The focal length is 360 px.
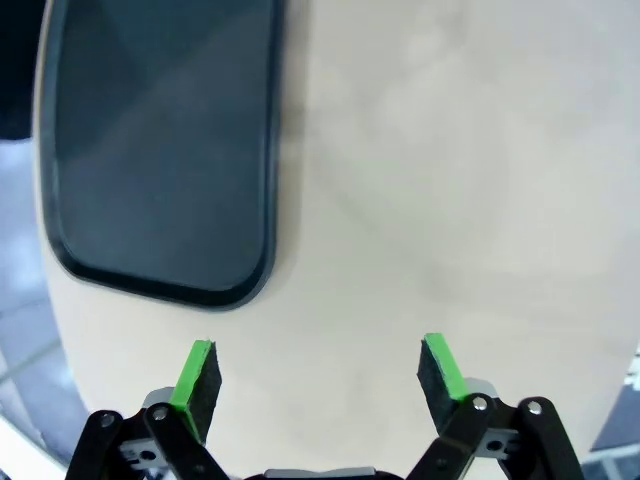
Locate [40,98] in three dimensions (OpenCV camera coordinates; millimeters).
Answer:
(-281, -149, 265)

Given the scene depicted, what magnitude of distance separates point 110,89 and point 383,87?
224 millimetres

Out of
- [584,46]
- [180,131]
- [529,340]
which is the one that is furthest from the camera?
[180,131]

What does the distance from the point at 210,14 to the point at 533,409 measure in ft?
0.94

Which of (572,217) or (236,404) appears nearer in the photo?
(572,217)

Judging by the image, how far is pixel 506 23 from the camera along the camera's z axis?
0.569 feet

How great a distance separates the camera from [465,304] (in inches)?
8.94

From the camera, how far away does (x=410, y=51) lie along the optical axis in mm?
195

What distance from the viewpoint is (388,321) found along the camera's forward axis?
24.5cm

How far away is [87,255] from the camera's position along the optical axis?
11.89 inches

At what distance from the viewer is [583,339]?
207 mm

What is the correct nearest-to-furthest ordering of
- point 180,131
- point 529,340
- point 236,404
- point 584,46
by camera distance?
1. point 584,46
2. point 529,340
3. point 180,131
4. point 236,404

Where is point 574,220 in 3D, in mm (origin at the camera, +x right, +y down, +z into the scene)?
(164, -16, 192)

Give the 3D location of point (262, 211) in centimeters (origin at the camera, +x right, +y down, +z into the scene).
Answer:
(-3.9, -2.3, 24.3)

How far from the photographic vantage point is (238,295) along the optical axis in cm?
25.7

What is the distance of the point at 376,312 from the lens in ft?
0.80

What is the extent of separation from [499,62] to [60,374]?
242.6cm

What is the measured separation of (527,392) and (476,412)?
193 millimetres

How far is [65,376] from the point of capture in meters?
1.68

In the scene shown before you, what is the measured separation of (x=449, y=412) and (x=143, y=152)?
0.27m

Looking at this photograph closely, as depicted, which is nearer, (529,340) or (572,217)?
(572,217)

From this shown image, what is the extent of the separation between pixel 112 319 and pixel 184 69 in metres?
0.25

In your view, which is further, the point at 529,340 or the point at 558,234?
the point at 529,340
